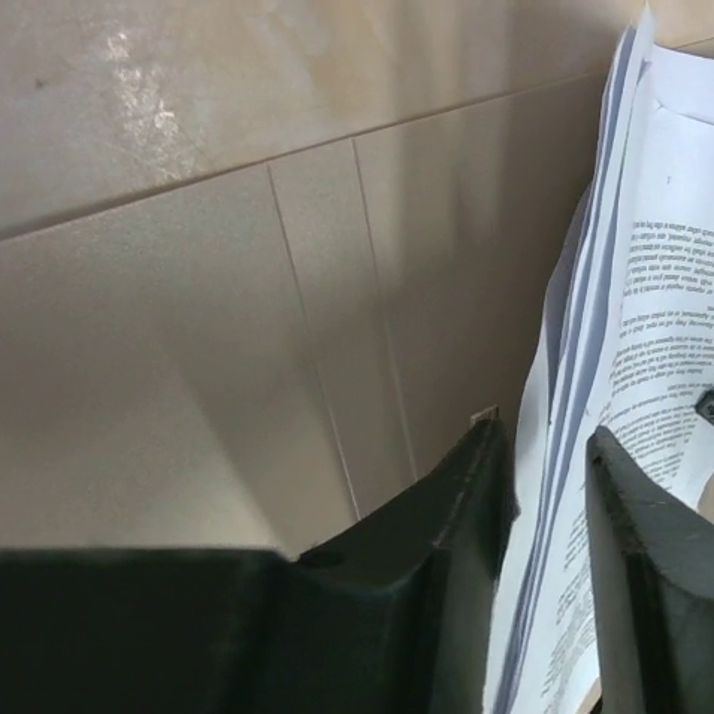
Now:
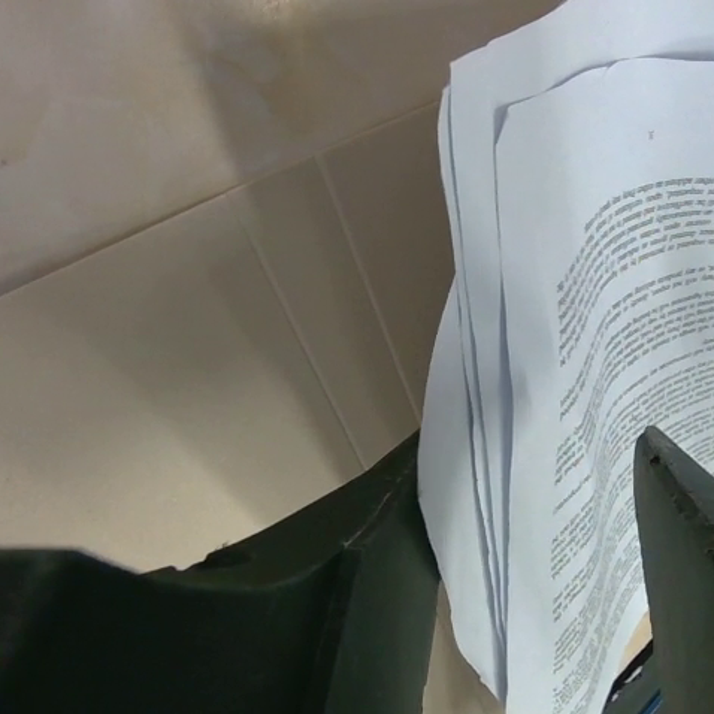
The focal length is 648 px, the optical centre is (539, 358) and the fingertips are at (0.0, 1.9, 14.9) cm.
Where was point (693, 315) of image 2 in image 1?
[666, 359]
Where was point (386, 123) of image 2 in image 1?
[419, 119]
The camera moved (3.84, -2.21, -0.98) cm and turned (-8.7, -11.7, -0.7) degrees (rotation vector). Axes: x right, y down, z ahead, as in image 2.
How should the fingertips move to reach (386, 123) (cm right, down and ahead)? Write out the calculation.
Same point in image 1: (419, 119)
Lens distortion: small
With the camera's turn undone = (419, 119) rotated by (8.7, 11.7, 0.7) degrees = (553, 4)
Disparity in x = 553 - 386 = 167 px
Pixels from centre = 553 - 539 = 14 px
Depth = (focal length * move right - pixels from centre * move ahead) / disparity = (648 * 3.84 - 14 * (-0.98)) / 167 = (2488.32 - (-13.72)) / 167 = 2502.04 / 167 = 15.0 cm
Right of the camera = (x - centre x) * depth / focal length = (386 - 539) * 15.0 / 648 = -3.5 cm
Down from the camera = (y - centre y) * depth / focal length = (123 - 358) * 15.0 / 648 = -5.4 cm
From the fingertips = (right, down, depth) - fingertips = (-3.5, -5.4, 15.0) - (0.0, 1.9, 14.9) = (-3.5, -7.3, 0.1) cm
Between the fingers? no
